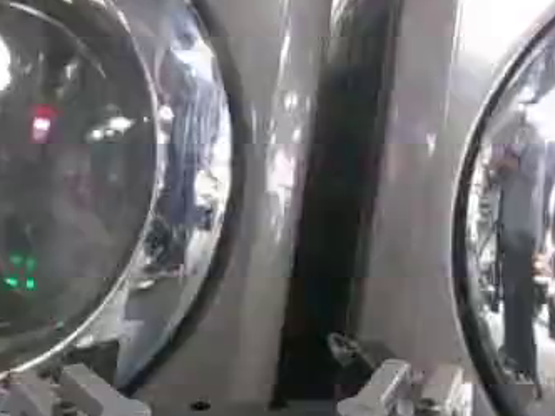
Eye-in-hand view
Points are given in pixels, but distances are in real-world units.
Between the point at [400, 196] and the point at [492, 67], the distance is 154 millimetres.
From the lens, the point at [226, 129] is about 531 millimetres away.
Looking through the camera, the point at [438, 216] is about 572 millimetres away.
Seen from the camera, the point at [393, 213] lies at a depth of 579 millimetres.
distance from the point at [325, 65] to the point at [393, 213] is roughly 186 millimetres
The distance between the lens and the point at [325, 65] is 634 millimetres.
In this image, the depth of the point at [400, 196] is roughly 580 millimetres.
